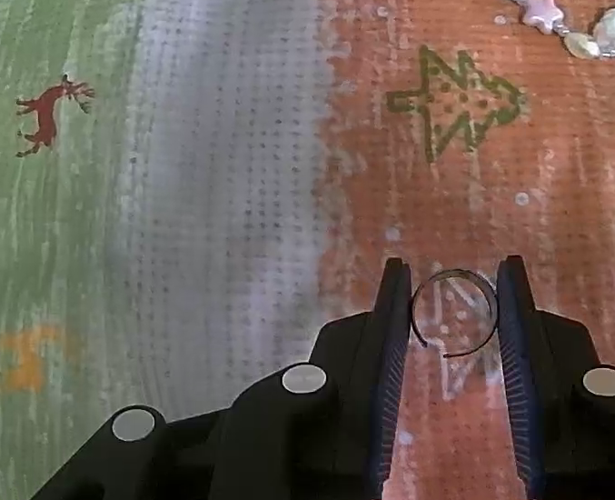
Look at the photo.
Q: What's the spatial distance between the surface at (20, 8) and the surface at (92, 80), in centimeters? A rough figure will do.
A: About 6cm
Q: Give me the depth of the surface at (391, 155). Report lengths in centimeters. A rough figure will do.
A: About 16cm
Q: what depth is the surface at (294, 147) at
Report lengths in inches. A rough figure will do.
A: About 7in
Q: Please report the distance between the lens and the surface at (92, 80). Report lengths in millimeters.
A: About 180mm
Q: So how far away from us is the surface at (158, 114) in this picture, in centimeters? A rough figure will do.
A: About 17cm
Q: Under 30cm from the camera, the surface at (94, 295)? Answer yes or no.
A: Yes
